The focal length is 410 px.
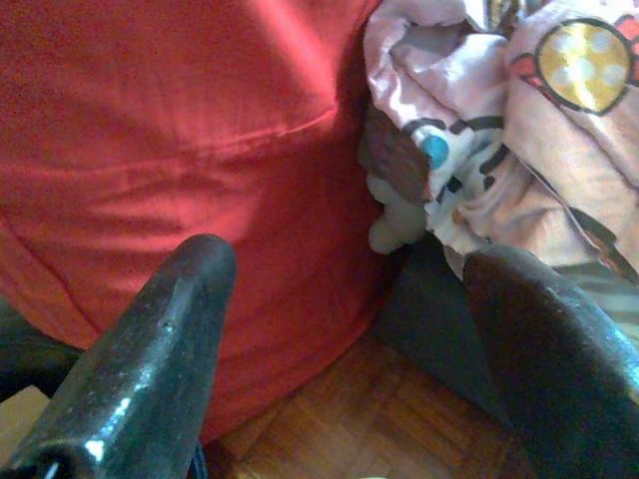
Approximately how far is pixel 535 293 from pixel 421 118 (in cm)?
27.6

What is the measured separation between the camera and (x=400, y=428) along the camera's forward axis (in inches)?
23.16

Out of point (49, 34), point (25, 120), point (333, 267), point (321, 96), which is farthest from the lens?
point (333, 267)

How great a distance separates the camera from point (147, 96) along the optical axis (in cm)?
18.9

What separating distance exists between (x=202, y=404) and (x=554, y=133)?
0.31 m

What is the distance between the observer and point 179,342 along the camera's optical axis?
65 mm

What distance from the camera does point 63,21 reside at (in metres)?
0.14

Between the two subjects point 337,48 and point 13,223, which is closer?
point 13,223

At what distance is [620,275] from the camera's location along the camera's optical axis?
296mm

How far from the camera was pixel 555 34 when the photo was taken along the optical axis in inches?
11.48

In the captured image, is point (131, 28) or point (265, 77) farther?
point (265, 77)

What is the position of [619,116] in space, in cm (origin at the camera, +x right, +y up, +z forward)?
(21.4, 8.8, 28.3)

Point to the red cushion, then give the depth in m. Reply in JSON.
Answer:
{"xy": [170, 129], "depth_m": 0.213}

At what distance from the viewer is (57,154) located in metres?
0.19

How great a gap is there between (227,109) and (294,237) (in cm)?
23.5

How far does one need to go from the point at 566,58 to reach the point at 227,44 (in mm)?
245

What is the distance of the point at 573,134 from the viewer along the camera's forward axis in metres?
0.29

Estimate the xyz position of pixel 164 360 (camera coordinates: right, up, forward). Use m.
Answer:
(-0.024, -0.018, 0.060)
